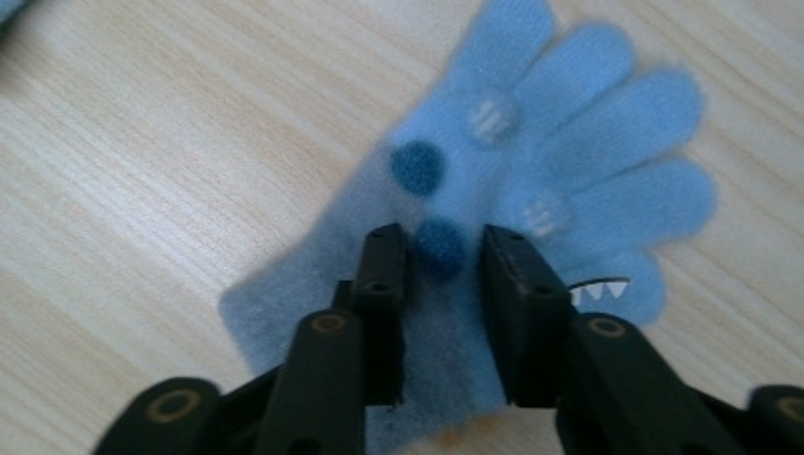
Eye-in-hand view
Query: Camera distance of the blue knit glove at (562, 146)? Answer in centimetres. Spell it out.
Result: Eleven centimetres
